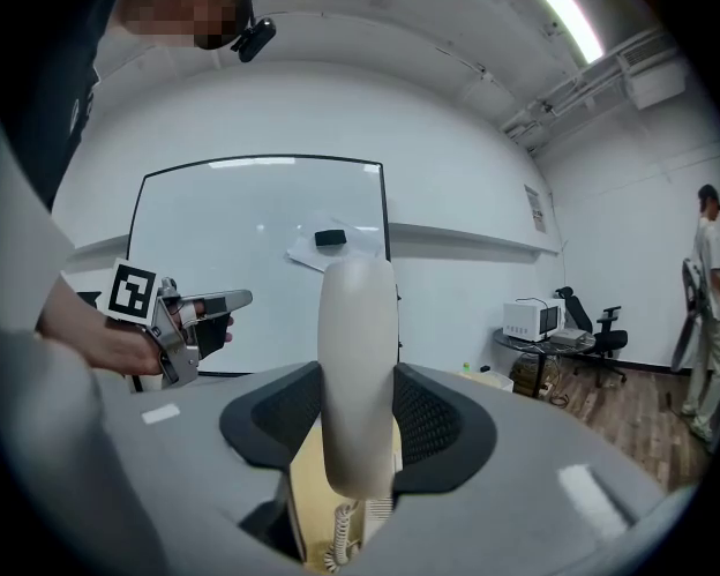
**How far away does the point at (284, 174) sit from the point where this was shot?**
61.2 centimetres.

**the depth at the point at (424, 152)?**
The camera is 103.2 centimetres from the point at (424, 152).

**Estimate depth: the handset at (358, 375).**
I'd say 9.1 centimetres.

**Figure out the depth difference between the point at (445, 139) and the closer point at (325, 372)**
The gap is 102.4 centimetres.

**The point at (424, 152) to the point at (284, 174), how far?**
Roughly 102.1 centimetres.

